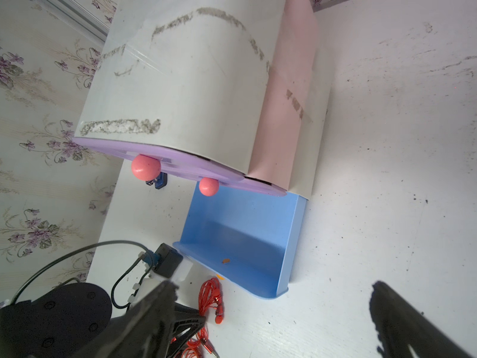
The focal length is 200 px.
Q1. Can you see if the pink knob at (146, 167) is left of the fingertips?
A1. yes

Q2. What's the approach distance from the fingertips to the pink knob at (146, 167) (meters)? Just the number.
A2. 0.098

